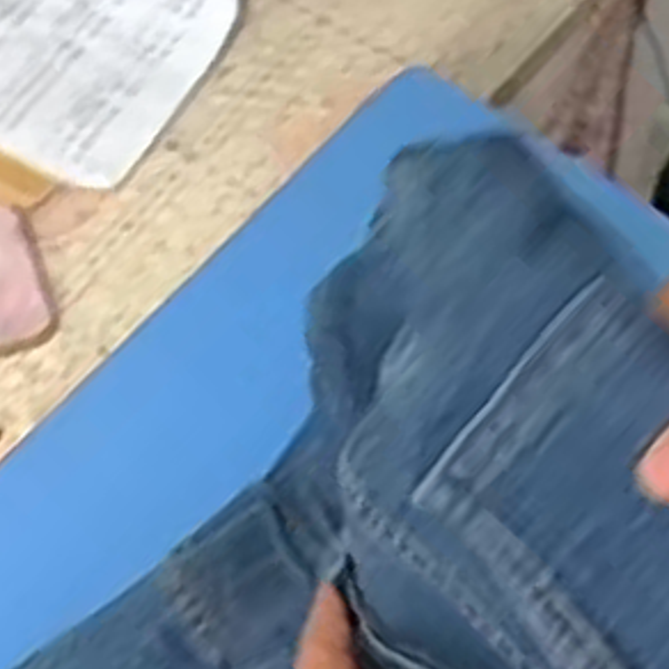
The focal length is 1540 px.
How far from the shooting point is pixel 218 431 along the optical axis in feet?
2.242

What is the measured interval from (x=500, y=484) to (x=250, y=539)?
7.59 inches

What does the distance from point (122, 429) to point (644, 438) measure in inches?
13.63

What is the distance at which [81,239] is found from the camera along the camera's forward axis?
71.5 centimetres

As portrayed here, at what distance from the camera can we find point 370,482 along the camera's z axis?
0.464 meters

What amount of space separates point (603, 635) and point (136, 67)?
0.438 m

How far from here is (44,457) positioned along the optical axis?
0.669 meters

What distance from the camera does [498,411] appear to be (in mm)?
400

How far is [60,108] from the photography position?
2.447ft

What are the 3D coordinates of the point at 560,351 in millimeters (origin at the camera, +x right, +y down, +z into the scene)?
(55, 4, 381)

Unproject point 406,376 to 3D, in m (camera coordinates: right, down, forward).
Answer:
(0.020, 0.012, 0.440)

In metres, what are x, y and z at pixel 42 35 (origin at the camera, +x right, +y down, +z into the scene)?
(-0.147, -0.150, 0.770)

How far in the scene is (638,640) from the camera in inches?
15.65

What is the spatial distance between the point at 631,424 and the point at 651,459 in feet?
0.040

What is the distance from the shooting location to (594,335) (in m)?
0.375

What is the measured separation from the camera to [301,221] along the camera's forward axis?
725mm
